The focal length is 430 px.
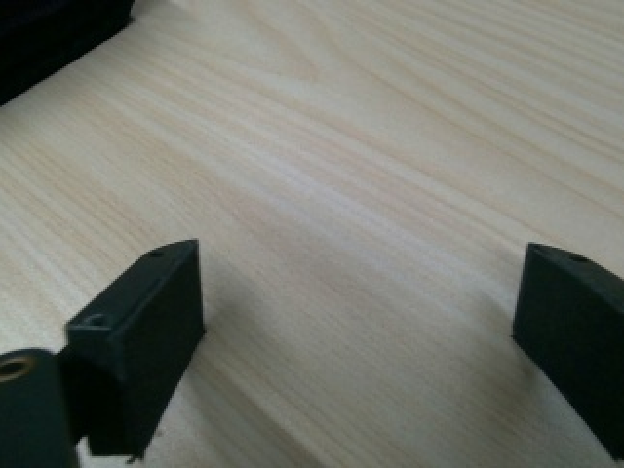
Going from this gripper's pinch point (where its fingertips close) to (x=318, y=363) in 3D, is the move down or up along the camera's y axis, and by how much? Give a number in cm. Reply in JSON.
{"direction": "down", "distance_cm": 2.4}

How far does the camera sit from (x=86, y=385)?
6.1 cm

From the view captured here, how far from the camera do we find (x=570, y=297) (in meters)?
0.072

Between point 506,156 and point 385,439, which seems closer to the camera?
point 385,439

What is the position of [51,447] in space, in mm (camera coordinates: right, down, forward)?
(-27, 22, 44)

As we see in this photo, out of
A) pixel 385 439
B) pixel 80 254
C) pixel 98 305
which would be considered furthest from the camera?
pixel 80 254

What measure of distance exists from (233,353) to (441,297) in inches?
2.09

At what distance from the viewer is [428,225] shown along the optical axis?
11.6cm

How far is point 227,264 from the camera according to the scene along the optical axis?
0.112 m

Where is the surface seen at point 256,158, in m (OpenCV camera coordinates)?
(-0.017, -0.023, 0.128)

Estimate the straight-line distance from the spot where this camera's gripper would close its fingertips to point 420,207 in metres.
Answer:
0.026

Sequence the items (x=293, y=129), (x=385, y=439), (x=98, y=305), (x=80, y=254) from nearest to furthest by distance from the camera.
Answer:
(x=98, y=305) → (x=385, y=439) → (x=80, y=254) → (x=293, y=129)

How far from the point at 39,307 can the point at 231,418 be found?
5.7 cm

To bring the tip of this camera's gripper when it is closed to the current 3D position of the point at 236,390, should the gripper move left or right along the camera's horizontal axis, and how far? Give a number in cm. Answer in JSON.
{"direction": "left", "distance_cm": 2.7}

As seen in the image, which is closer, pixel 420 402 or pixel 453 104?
pixel 420 402

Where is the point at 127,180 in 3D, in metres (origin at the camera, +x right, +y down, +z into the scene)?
(-0.054, -0.016, 0.125)

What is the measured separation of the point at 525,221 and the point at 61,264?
0.414ft

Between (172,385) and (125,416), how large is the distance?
0.014m

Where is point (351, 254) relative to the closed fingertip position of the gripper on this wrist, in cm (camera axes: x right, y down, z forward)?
(0.0, -0.1, 0.0)

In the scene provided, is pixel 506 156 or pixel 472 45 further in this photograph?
pixel 472 45

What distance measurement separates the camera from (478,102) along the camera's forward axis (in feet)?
0.453

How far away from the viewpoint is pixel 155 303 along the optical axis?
0.222 ft

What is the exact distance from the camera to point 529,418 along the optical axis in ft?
0.304

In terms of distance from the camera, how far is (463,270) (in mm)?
110

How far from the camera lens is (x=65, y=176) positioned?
0.412 feet

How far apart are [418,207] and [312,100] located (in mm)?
51

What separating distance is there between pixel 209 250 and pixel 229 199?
1.6cm
